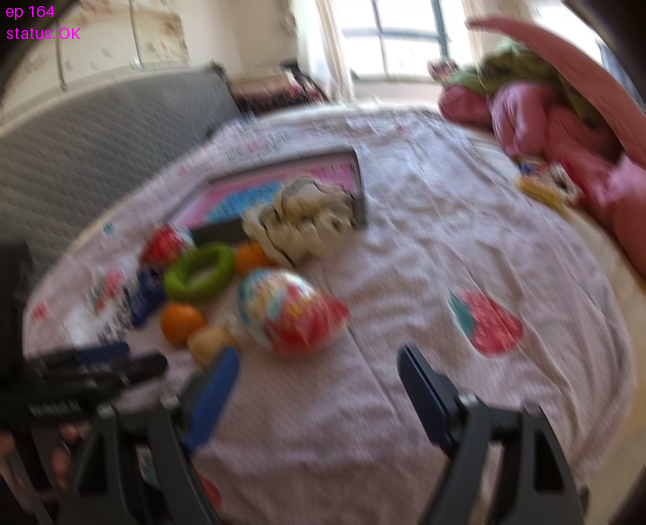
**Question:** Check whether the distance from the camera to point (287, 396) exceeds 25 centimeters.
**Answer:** No.

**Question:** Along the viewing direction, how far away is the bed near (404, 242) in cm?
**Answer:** Maybe 23 centimeters.

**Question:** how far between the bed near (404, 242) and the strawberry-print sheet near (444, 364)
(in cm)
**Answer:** That's roughly 13 centimeters.

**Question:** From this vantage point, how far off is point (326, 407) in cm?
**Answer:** It's roughly 13 centimeters from the lens.

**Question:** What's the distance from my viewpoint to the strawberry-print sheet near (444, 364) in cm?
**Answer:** The strawberry-print sheet near (444, 364) sits about 13 centimeters away.

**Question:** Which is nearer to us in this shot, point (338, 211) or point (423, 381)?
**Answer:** Should be point (423, 381).

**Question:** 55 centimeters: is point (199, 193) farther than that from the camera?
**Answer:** No.

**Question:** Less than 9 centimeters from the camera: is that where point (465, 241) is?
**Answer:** No.

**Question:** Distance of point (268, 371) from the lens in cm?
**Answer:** Approximately 15 centimeters.

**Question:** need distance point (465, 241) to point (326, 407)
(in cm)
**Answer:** It's about 20 centimeters.

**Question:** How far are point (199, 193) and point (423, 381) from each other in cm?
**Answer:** My estimate is 48 centimeters.

